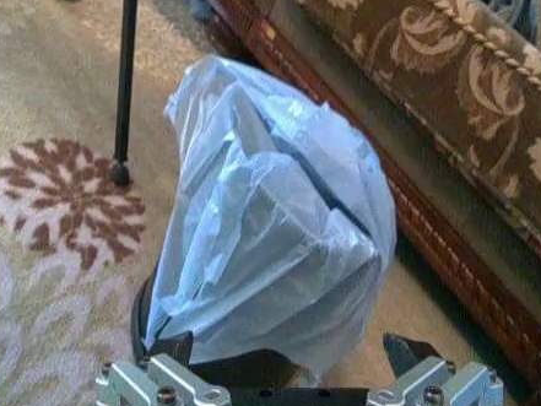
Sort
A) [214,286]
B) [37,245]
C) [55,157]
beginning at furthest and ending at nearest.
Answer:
1. [55,157]
2. [37,245]
3. [214,286]

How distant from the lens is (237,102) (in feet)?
1.38

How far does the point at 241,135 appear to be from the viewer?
388 mm

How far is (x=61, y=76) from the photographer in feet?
2.52

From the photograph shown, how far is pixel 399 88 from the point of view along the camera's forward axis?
0.88m

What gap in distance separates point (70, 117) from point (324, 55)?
24.51 inches

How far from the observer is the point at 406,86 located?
0.87m

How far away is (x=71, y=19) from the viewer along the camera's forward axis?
923 mm

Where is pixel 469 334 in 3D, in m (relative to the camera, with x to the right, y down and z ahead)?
(0.491, 0.243, 0.981)

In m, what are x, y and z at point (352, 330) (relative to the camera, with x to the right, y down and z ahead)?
(0.085, 0.098, 0.409)

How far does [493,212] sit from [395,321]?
0.893ft

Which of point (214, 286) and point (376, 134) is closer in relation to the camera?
point (214, 286)

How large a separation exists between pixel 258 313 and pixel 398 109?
693 millimetres

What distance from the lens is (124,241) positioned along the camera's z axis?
0.60 metres

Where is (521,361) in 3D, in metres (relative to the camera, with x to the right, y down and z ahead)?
(0.543, 0.256, 0.856)

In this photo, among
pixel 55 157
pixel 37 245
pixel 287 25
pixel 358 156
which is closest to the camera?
pixel 358 156

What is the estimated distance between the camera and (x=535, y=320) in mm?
847

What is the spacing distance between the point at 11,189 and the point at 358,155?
0.47 metres

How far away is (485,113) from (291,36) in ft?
1.73

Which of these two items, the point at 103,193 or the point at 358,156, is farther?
the point at 103,193

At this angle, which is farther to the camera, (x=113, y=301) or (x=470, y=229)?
(x=470, y=229)

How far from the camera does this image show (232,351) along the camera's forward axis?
1.280 ft

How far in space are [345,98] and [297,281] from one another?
0.74 meters
